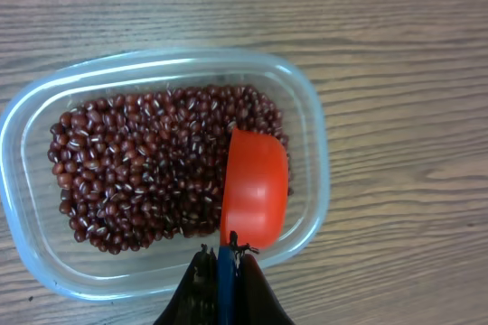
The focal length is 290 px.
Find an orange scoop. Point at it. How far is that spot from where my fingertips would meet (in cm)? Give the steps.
Where the fingertips would meet: at (232, 268), depth: about 9.5 cm
Orange scoop: at (257, 170), depth: about 13.4 cm
Ahead = object depth - fingertip depth = 13.4 - 9.5 = 3.9 cm
Right of the fingertips: about 1.1 cm
Down from the fingertips: about -3.1 cm
Distance = sqrt(ahead^2 + right^2 + down^2) = sqrt(3.9^2 + 1.1^2 + (-3.1)^2) = 5.1 cm
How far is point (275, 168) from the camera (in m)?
0.14
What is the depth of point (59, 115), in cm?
14.8
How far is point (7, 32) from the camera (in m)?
0.18
